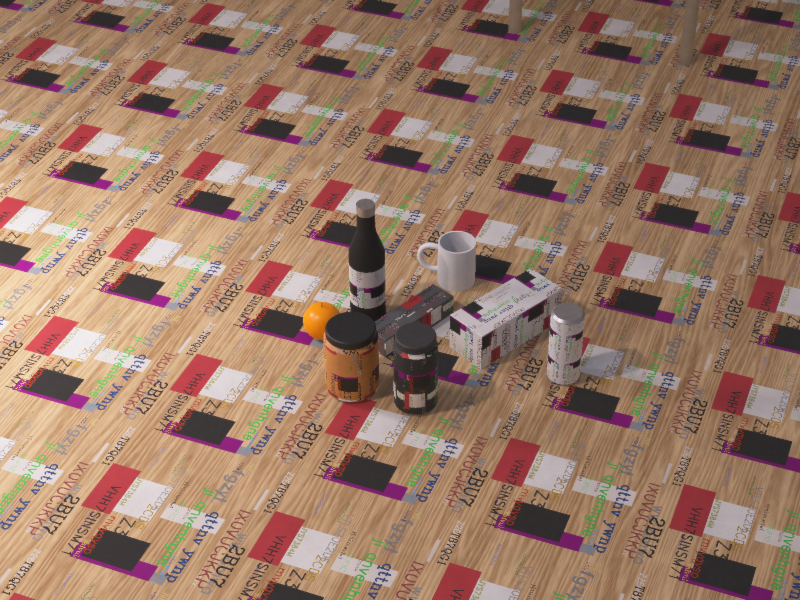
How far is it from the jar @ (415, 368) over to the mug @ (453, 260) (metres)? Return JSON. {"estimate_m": 0.32}
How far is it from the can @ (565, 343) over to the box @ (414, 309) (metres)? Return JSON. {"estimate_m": 0.28}
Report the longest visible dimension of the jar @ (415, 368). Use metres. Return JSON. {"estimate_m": 0.15}
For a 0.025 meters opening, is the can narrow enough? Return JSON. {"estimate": false}
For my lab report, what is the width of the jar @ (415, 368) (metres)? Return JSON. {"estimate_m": 0.07}
